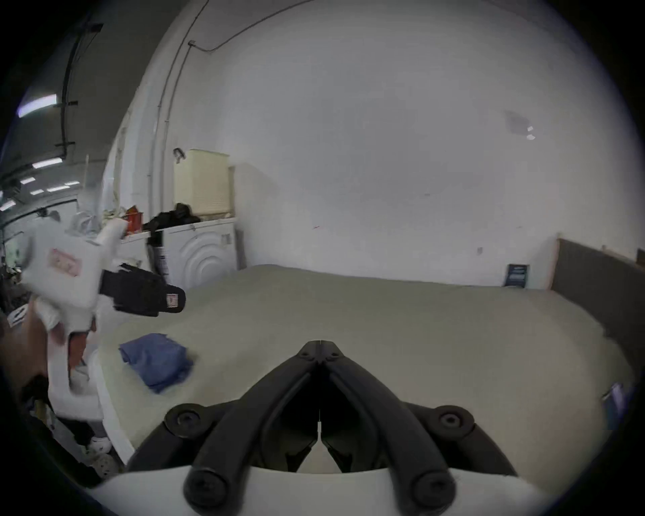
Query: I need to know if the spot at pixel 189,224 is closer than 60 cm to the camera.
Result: Nope.
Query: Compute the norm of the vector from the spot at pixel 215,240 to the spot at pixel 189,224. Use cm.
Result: They're about 22.6 cm apart.
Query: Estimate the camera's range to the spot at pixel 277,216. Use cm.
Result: Looks like 124.7 cm.
